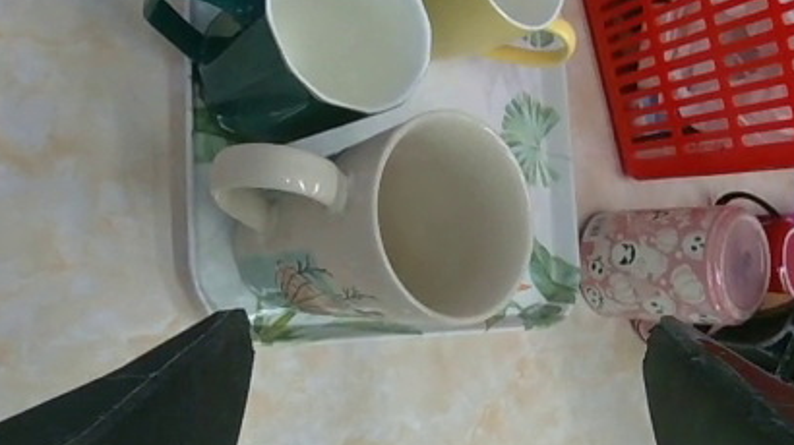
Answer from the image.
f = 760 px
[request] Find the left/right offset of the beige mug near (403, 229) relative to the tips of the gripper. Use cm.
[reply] left by 2.1 cm
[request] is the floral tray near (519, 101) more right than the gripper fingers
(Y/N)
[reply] Y
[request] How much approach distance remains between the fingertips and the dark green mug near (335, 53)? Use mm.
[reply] about 210 mm
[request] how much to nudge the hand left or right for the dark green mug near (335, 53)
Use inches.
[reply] left by 2.0 in
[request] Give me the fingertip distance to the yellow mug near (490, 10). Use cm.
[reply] about 29.5 cm
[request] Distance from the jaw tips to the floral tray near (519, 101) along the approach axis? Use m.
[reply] about 0.366 m
